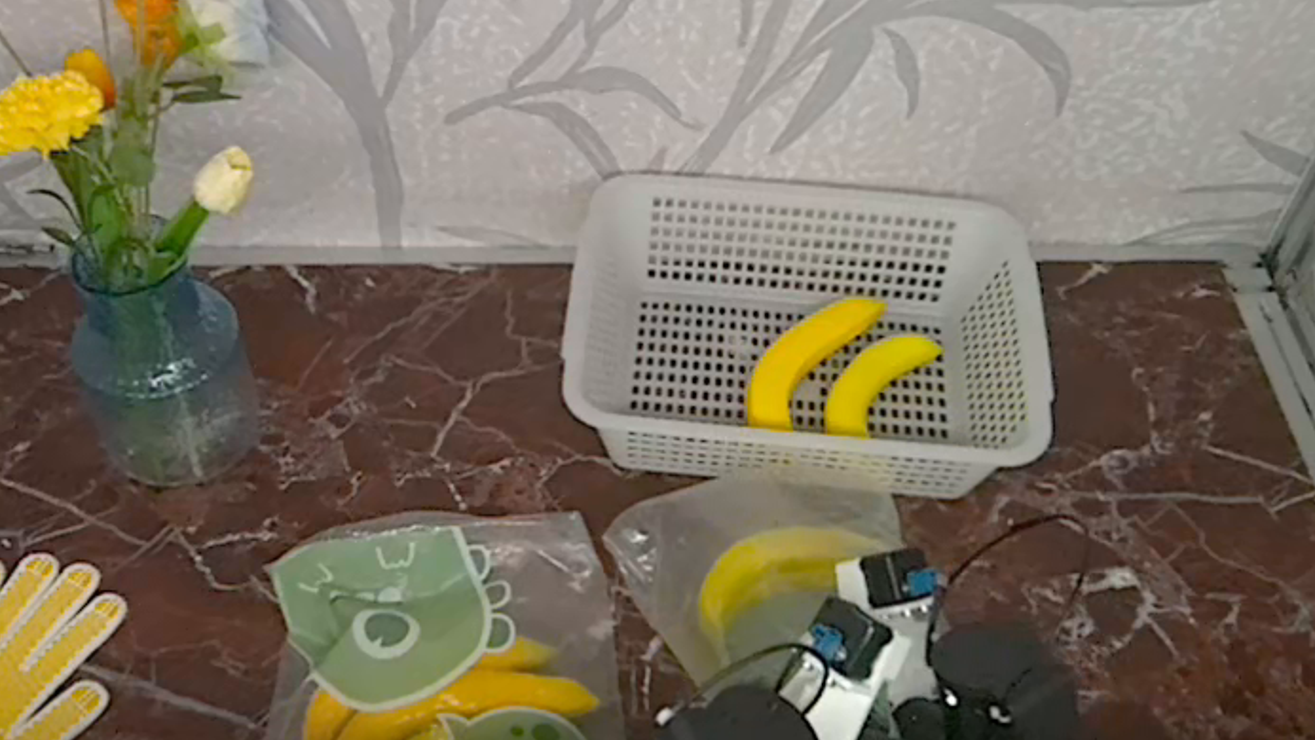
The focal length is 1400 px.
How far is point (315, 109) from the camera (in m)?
1.156
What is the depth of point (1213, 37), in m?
1.109
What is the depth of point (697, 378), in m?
1.143
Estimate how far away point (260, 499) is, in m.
1.084
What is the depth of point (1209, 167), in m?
1.210
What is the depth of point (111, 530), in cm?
105.6
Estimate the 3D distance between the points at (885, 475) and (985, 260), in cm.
22.6
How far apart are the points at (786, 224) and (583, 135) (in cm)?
18.7
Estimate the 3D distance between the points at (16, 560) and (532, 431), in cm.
40.0
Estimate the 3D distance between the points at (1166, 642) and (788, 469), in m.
0.291
